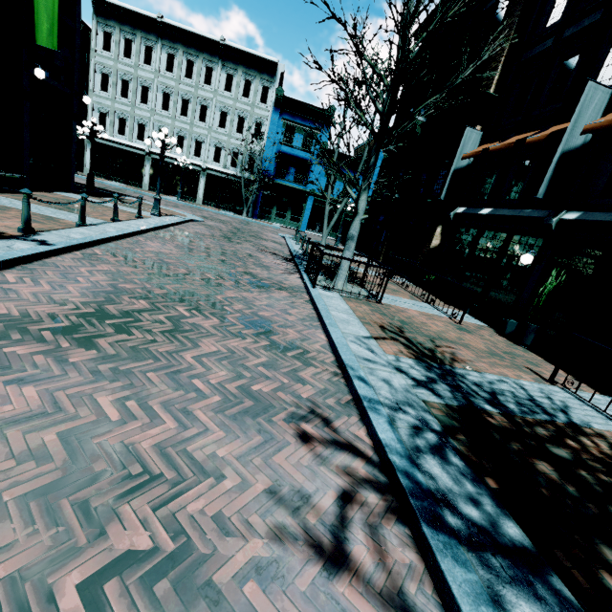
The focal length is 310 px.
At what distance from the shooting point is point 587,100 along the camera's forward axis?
7.84 m

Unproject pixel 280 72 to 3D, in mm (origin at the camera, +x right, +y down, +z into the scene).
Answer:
(-2275, -20988, 27469)

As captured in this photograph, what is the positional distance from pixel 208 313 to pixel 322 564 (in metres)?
4.05

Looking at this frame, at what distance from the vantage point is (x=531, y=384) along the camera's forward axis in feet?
18.3

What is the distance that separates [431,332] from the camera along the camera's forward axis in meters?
7.32

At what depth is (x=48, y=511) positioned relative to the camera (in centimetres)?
181

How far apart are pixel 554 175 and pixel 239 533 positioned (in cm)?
1085

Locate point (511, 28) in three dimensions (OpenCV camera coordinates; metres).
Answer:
(7.95, -10.77, 11.87)

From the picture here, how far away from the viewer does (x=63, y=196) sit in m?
12.6

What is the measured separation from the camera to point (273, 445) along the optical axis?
2.77 meters

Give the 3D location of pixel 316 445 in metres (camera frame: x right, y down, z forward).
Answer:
(0.10, 1.32, 2.90)

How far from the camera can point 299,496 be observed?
234 centimetres

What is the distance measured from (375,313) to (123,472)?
20.8ft

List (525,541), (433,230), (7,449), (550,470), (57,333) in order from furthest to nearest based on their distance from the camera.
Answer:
1. (433,230)
2. (57,333)
3. (550,470)
4. (525,541)
5. (7,449)

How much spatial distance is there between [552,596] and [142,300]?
5.59m

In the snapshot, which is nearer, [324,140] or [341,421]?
[341,421]

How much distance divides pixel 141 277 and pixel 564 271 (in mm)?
9830

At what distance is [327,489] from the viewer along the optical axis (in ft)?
8.09

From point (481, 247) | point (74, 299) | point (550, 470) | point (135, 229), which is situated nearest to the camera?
point (550, 470)

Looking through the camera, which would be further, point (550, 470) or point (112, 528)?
point (550, 470)

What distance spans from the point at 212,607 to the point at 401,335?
5.58 m

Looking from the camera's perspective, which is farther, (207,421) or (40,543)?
(207,421)

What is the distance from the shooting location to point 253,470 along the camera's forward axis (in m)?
2.45
